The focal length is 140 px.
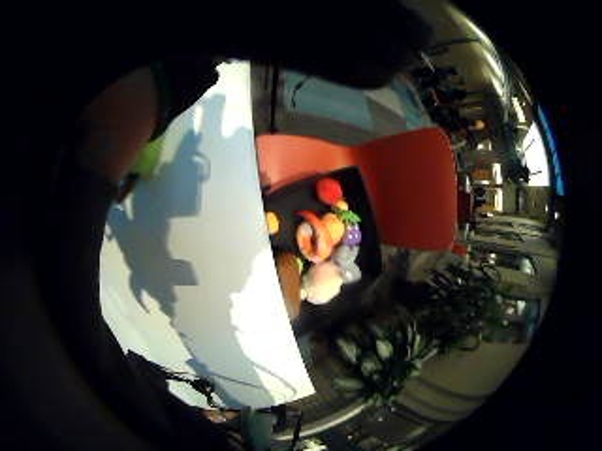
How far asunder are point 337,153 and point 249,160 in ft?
1.341

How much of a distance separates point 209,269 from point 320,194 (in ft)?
1.100

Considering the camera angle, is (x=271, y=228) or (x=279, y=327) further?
(x=271, y=228)

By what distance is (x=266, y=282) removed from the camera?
0.367ft

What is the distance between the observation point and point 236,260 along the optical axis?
10.2 centimetres

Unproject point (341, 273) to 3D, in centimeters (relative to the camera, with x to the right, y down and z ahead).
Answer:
(10.1, 15.7, 37.5)

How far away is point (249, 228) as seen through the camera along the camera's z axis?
10.5 centimetres

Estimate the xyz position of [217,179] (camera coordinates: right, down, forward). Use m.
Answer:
(-0.065, -0.028, 0.092)

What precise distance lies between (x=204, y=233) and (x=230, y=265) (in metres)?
0.032

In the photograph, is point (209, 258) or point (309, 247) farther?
point (309, 247)

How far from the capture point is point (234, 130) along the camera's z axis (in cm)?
9.2

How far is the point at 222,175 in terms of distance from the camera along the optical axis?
0.307 ft

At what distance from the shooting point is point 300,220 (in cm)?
40.2

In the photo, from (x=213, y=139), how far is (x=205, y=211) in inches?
2.17

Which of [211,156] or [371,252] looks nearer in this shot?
[211,156]

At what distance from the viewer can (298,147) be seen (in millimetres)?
382

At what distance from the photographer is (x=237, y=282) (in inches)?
4.04

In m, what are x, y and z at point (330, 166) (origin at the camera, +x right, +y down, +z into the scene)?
(0.078, -0.161, 0.430)

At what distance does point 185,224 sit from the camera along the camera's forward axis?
8.5 centimetres

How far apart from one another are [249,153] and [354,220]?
0.351 meters

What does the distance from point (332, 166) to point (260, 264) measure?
39.9cm
